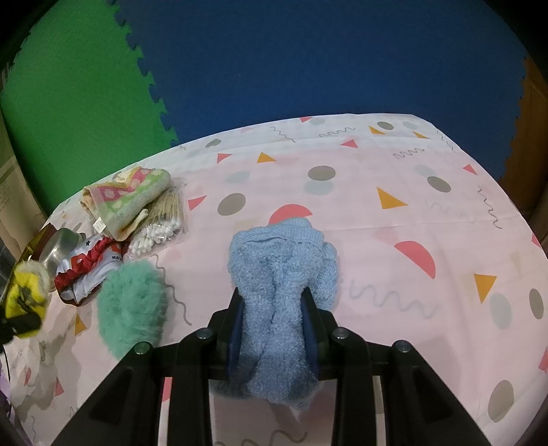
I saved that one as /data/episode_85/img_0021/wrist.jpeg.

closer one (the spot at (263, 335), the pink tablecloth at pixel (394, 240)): the spot at (263, 335)
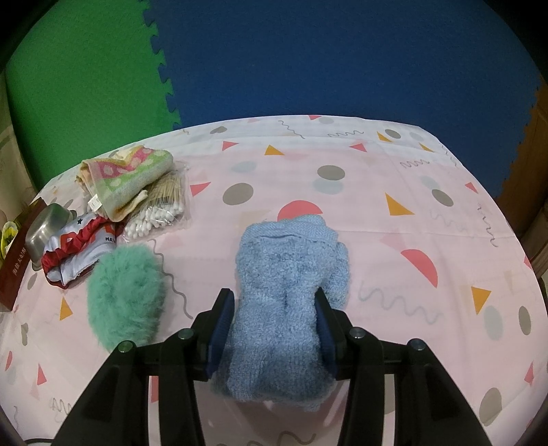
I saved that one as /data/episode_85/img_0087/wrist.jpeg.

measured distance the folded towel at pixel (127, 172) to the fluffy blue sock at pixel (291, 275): 0.214 metres
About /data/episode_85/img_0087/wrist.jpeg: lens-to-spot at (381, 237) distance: 0.153 metres
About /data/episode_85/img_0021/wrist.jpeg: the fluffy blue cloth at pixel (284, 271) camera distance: 0.114 metres
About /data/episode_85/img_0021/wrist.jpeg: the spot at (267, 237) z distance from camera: 0.129 metres
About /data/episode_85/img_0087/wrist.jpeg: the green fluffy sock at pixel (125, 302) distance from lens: 0.101 metres
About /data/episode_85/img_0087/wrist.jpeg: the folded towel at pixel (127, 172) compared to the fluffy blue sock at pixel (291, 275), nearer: the fluffy blue sock
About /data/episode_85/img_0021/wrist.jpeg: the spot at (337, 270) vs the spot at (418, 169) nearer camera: the spot at (337, 270)
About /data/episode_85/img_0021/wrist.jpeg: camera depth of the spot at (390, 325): 0.104 metres
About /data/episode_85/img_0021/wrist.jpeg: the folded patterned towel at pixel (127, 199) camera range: 0.197 metres
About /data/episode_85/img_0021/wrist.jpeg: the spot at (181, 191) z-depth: 0.258 metres
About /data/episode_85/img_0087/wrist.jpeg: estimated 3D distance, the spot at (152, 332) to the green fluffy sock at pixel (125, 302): 0.026 metres
